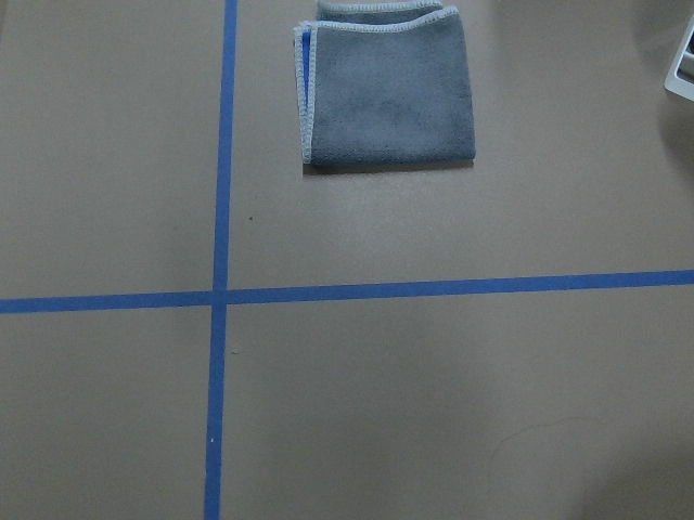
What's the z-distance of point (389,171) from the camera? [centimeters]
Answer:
37 centimeters
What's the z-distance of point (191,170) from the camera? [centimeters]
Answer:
37 centimeters
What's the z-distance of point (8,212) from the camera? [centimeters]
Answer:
36 centimeters
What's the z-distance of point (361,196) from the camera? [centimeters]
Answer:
36 centimeters
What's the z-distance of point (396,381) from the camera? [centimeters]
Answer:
33 centimeters
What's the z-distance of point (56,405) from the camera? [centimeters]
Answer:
33 centimeters
